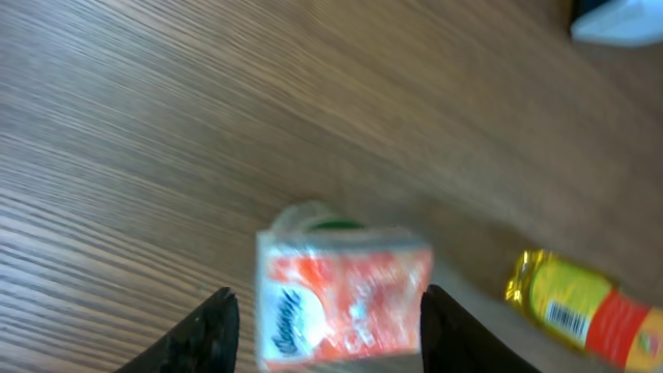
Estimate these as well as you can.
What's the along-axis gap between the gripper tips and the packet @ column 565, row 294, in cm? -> 11.9 centimetres.
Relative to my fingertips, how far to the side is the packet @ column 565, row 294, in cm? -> Right: 17.6 centimetres.
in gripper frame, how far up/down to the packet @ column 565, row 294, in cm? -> Down: 11.1 centimetres.
